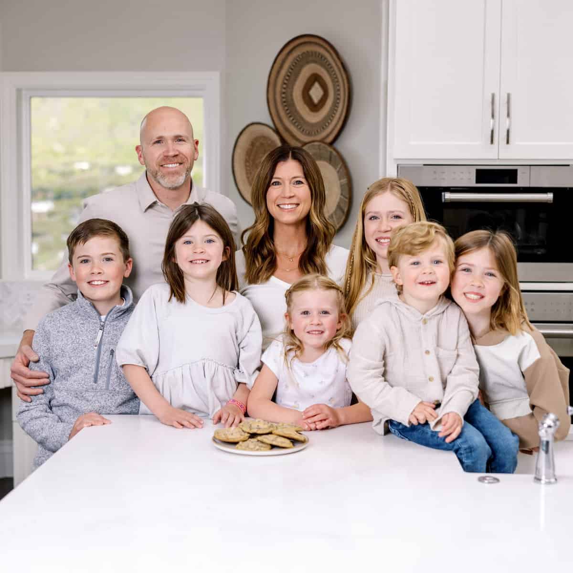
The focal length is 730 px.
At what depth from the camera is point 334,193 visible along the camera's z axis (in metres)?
4.08

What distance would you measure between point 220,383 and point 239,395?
61 millimetres

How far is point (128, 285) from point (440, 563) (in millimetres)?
1633

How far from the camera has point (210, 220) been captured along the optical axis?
6.81 feet

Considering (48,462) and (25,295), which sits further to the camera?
(25,295)

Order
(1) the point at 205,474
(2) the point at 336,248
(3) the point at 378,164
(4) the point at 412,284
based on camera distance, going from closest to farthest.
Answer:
(1) the point at 205,474 → (4) the point at 412,284 → (2) the point at 336,248 → (3) the point at 378,164

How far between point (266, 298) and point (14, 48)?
2.92 meters

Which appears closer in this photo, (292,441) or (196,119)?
(292,441)

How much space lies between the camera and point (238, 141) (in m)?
4.22

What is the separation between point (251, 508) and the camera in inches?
49.8

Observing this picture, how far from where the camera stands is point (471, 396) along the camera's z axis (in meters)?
1.72

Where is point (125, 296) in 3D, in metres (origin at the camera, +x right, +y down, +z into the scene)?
(-0.50, 0.03, 2.27)

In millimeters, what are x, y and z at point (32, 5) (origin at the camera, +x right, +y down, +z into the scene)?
(-1482, -1635, 4242)

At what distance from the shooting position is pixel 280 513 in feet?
4.08

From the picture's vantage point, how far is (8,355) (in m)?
3.57

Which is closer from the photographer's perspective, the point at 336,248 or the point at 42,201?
the point at 336,248

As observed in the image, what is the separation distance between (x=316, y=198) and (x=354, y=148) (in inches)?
77.2

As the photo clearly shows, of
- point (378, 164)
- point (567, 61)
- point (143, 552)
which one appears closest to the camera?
point (143, 552)

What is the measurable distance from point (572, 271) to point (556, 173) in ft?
1.42

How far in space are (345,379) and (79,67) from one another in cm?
310

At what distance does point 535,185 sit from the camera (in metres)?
3.17

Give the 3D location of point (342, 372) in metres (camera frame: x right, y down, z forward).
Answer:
(0.15, 0.23, 1.94)

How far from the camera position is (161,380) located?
199 cm
